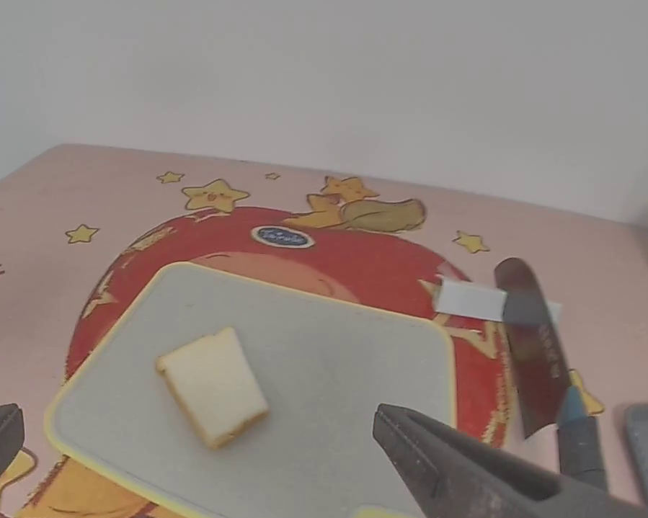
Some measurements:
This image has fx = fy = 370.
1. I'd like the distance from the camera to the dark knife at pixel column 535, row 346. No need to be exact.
27 cm
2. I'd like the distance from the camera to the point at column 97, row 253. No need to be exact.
33 cm
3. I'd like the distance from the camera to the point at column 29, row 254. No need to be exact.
31 cm
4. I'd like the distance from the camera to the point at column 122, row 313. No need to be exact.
28 cm
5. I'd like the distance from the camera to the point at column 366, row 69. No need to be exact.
45 cm
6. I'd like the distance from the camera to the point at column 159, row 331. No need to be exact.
27 cm
